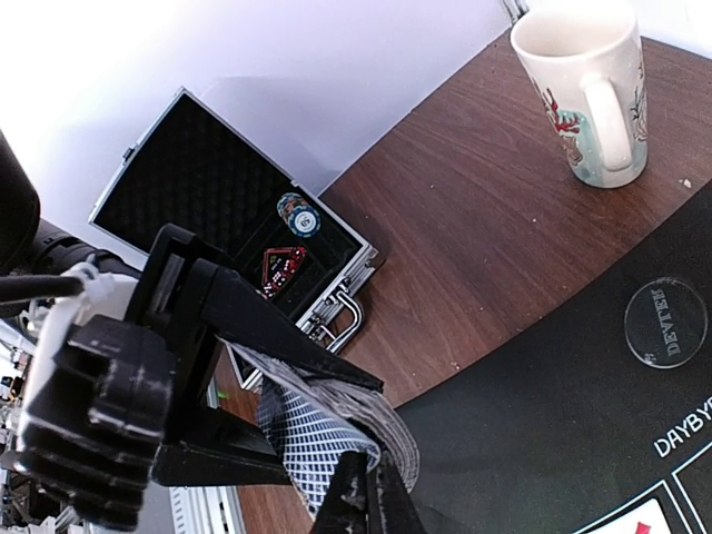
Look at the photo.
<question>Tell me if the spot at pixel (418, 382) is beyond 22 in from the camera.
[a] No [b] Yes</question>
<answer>a</answer>
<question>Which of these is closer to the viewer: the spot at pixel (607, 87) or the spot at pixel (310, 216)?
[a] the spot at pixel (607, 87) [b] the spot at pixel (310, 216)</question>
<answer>a</answer>
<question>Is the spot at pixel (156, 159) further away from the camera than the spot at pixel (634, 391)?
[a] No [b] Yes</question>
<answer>b</answer>
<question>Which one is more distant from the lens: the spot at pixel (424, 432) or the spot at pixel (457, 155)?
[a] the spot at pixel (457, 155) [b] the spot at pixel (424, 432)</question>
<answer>a</answer>
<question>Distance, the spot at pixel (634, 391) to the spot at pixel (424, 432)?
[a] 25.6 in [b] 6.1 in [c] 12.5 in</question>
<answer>b</answer>
